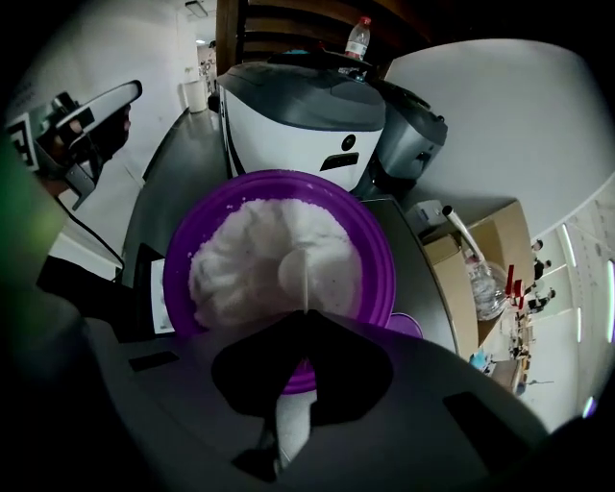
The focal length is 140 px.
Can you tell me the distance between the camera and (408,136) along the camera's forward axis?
54.7 centimetres

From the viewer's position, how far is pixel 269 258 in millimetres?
136

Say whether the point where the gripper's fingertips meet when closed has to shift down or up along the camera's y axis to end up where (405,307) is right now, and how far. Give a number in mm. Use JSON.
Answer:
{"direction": "down", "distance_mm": 89}

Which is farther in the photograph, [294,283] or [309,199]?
[309,199]

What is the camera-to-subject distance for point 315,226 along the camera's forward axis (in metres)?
0.150

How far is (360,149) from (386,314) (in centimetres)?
48.8

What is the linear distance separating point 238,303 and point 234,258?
4.1 centimetres

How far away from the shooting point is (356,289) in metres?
0.127

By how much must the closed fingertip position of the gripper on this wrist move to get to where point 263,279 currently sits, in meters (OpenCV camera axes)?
(-0.033, -0.019, 0.018)

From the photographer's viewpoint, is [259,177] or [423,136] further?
[423,136]

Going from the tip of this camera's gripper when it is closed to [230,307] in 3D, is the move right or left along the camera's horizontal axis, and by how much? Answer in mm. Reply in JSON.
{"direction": "left", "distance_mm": 59}

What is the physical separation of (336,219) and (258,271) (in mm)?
93

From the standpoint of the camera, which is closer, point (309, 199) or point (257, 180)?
point (257, 180)

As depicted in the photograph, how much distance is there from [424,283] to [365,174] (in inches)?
28.77

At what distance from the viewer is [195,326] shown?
0.322ft

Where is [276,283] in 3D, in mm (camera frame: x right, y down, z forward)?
(-29, 38, 124)

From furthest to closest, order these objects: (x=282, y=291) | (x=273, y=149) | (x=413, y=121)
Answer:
(x=413, y=121) > (x=273, y=149) > (x=282, y=291)

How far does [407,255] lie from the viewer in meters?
0.320

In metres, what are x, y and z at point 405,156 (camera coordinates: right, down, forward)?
(0.530, -0.466, 0.641)

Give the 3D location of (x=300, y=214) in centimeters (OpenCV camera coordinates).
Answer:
(-0.8, -2.7, 14.9)

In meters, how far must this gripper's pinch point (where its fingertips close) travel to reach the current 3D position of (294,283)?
0.025

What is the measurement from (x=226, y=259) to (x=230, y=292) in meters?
0.029

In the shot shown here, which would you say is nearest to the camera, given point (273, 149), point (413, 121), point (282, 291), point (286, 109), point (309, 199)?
point (282, 291)

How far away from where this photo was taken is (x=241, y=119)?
29.6cm

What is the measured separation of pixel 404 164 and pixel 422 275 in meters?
0.714

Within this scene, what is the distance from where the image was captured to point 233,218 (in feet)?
0.419

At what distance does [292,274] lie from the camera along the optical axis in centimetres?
12.8
